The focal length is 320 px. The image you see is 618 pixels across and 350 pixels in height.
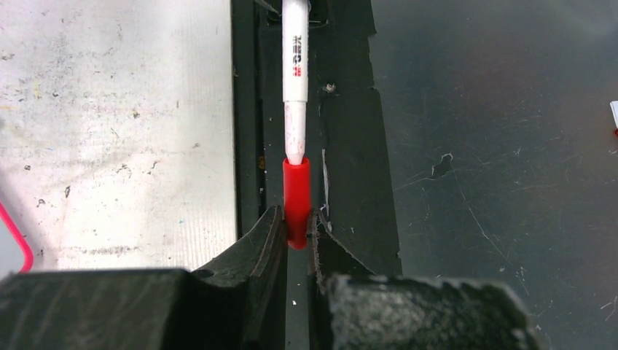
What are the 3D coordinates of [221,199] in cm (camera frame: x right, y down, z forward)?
(-8.4, 2.0, 31.0)

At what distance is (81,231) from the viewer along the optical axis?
288mm

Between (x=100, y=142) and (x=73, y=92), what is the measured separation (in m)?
0.063

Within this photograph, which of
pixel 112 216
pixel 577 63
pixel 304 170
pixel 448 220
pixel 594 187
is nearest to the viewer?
pixel 304 170

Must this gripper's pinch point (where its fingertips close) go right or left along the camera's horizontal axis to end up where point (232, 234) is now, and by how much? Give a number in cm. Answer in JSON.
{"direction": "left", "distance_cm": 6.7}

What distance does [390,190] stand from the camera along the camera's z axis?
0.331 metres

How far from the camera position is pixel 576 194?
0.355 meters

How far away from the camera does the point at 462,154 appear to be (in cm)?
35.0

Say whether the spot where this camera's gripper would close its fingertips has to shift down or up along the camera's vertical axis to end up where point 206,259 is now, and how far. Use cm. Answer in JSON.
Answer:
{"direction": "down", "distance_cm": 5.9}

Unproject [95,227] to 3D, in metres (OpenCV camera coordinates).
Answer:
(-0.197, 0.045, 0.291)

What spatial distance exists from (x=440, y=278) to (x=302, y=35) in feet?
0.932

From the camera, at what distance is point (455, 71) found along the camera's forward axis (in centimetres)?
37.3

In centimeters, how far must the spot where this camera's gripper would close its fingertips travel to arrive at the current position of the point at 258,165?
18.3

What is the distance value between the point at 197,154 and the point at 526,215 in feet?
1.173

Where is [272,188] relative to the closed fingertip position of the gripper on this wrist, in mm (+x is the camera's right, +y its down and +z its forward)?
(-30, -7, 170)

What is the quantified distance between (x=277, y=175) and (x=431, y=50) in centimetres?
24.0

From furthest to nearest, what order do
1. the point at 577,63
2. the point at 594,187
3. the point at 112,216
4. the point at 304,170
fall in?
the point at 577,63
the point at 594,187
the point at 112,216
the point at 304,170

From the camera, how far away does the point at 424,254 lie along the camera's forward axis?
31.9cm

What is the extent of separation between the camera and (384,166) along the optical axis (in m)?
0.336

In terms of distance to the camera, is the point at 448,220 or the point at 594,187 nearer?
the point at 448,220

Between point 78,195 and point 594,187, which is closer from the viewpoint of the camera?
point 78,195

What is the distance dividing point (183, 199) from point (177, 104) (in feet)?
0.330

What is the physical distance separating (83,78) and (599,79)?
1.986 feet

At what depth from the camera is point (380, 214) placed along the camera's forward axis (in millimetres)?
323

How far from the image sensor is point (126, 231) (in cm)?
29.3

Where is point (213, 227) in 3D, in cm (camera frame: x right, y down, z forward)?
(-9.1, 4.7, 30.3)
